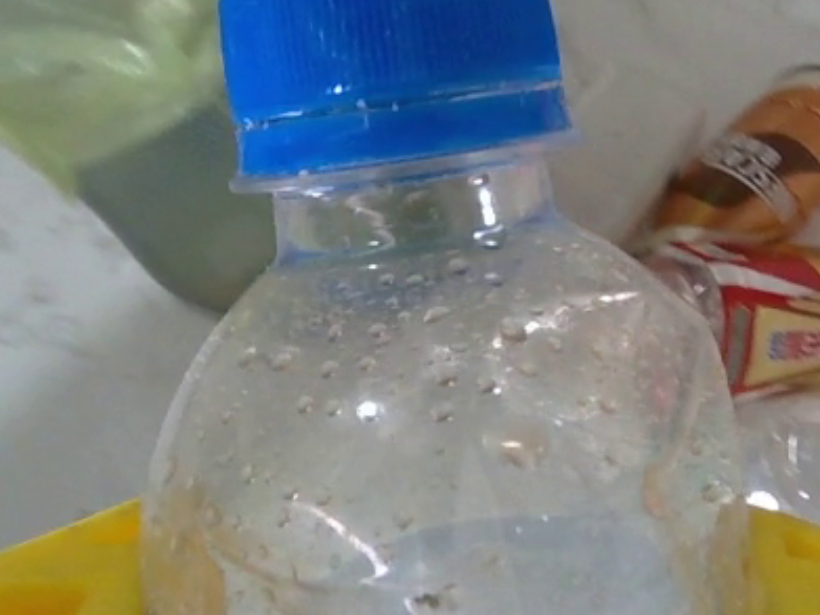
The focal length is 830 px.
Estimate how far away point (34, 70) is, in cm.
17.2
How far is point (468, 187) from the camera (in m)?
0.068
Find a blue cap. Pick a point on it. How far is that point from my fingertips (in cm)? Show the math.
Where the fingertips would meet: pixel (464, 550), depth ~ 9.3 cm
Blue cap: pixel (397, 36), depth ~ 6.5 cm
Forward = object depth - fingertip depth = 6.5 - 9.3 = -2.8 cm
Right of the fingertips ~ -0.5 cm
Down from the fingertips ~ -5.1 cm
Total distance = sqrt(forward**2 + right**2 + down**2) = sqrt((-2.8)**2 + (-0.5)**2 + (-5.1)**2) = 5.8 cm
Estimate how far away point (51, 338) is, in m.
0.406
